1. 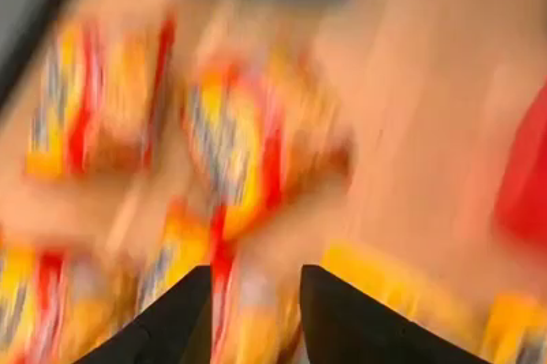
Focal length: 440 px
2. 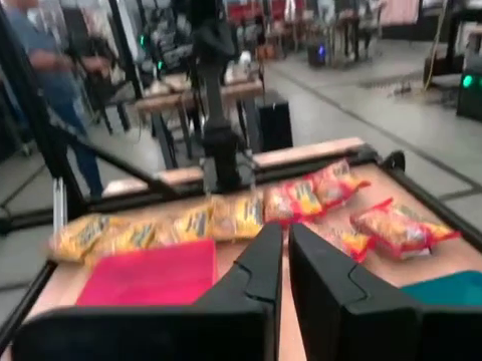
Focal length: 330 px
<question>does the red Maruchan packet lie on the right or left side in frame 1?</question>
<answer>left</answer>
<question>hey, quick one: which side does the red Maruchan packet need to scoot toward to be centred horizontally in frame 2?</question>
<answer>left</answer>
